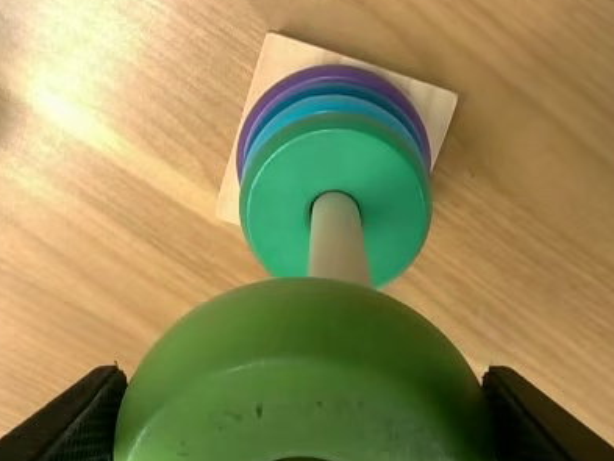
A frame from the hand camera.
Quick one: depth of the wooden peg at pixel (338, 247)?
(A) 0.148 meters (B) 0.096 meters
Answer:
(A) 0.148 meters
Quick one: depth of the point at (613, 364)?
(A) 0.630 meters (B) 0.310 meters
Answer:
(B) 0.310 meters
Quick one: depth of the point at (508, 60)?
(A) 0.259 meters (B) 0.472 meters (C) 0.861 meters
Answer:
(A) 0.259 meters
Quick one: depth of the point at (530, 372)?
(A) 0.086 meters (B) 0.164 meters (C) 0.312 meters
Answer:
(C) 0.312 meters
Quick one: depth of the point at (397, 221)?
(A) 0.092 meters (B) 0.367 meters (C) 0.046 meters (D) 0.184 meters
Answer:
(D) 0.184 meters
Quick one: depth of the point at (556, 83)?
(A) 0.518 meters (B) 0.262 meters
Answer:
(B) 0.262 meters
